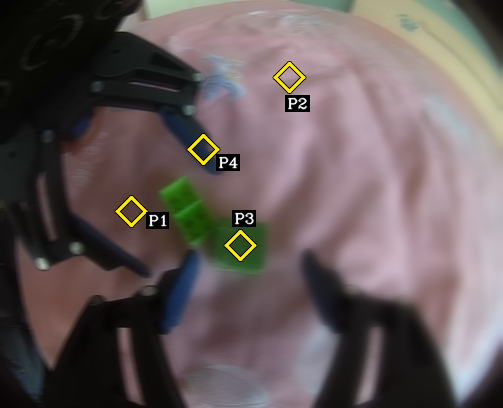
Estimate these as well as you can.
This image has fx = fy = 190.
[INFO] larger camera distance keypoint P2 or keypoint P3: Keypoint P2.
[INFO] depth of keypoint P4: 4.7 in.
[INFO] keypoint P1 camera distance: 5.3 in.
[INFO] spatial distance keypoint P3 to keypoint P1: 3.8 in.
